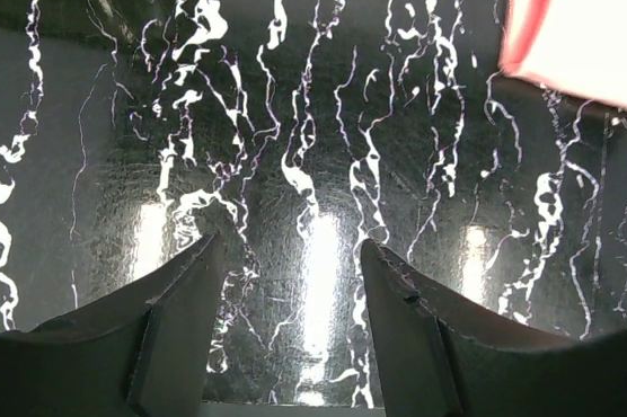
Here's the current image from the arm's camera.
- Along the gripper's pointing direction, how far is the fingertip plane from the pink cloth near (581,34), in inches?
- About 9.2 inches.
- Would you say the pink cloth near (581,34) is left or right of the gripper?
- My answer: right.
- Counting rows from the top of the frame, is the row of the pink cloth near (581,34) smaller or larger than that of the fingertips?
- The row number is smaller for the pink cloth near (581,34).
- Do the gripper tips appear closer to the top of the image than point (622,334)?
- Yes.
